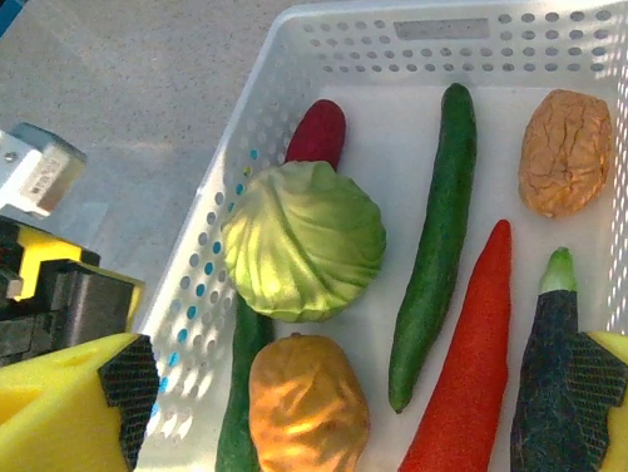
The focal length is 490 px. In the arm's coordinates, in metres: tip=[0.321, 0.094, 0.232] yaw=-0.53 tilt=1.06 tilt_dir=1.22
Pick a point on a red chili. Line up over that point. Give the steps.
Red chili: at (471, 372)
Going straight down, the gripper lands at: (477, 440)
Gap right in the image ≈ 0.001 m
Gap up in the image ≈ 0.034 m
Image right, in the arm's axes = (cos(yaw), sin(yaw)) = (cos(-0.53), sin(-0.53)) = (0.863, -0.506)
Image up, in the arm's axes = (-sin(yaw), cos(yaw)) = (0.506, 0.863)
Move = gap right * image right + gap up * image up = 0.001 * (0.863, -0.506) + 0.034 * (0.506, 0.863) = (0.018, 0.029) m
New position = tip + move = (0.321, 0.094) + (0.018, 0.029) = (0.339, 0.123) m
Distance to move = sqrt(0.018^2 + 0.029^2) = 0.034 m
Already lined up (within 0.02 m)? 0.034 >= 0.02, so no
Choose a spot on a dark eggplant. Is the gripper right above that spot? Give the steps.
Dark eggplant: at (554, 372)
Going straight down, the gripper lands at: (477, 440)
Gap right in the image ≈ 0.043 m
Gap up in the image ≈ 0.031 m
Image right, in the arm's axes = (cos(yaw), sin(yaw)) = (cos(-0.53), sin(-0.53)) = (0.863, -0.506)
Image up, in the arm's axes = (-sin(yaw), cos(yaw)) = (0.506, 0.863)
Move = gap right * image right + gap up * image up = 0.043 * (0.863, -0.506) + 0.031 * (0.506, 0.863) = (0.053, 0.005) m
New position = tip + move = (0.321, 0.094) + (0.053, 0.005) = (0.374, 0.099) m
Distance to move = sqrt(0.053^2 + 0.005^2) = 0.053 m
Lined up (within 0.02 m)? 0.053 >= 0.02, so no
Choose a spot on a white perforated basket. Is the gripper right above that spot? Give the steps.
White perforated basket: at (453, 8)
Going straight down, the gripper lands at: (477, 440)
Gap right in the image ≈ 0.025 m, ignoring height (the point only appears left of the landing spot because of the viewpoint)
Gap up in the image ≈ 0.254 m
Image right, in the arm's axes = (cos(yaw), sin(yaw)) = (cos(-0.53), sin(-0.53)) = (0.863, -0.506)
Image up, in the arm's axes = (-sin(yaw), cos(yaw)) = (0.506, 0.863)
Move = gap right * image right + gap up * image up = 0.025 * (0.863, -0.506) + 0.254 * (0.506, 0.863) = (0.150, 0.207) m
New position = tip + move = (0.321, 0.094) + (0.150, 0.207) = (0.471, 0.301) m
Distance to move = sqrt(0.150^2 + 0.207^2) = 0.256 m
Lined up (within 0.02 m)? 0.256 >= 0.02, so no
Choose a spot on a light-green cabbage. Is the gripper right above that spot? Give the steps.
Light-green cabbage: at (305, 239)
Going straight down, the gripper lands at: (477, 440)
Gap right in the image ≈ -0.075 m
Gap up in the image ≈ 0.099 m
Image right, in the arm's axes = (cos(yaw), sin(yaw)) = (cos(-0.53), sin(-0.53)) = (0.863, -0.506)
Image up, in the arm's axes = (-sin(yaw), cos(yaw)) = (0.506, 0.863)
Move = gap right * image right + gap up * image up = -0.075 * (0.863, -0.506) + 0.099 * (0.506, 0.863) = (-0.015, 0.123) m
New position = tip + move = (0.321, 0.094) + (-0.015, 0.123) = (0.306, 0.217) m
Distance to move = sqrt((-0.015)^2 + 0.123^2) = 0.124 m
Lined up (within 0.02 m)? 0.124 >= 0.02, so no
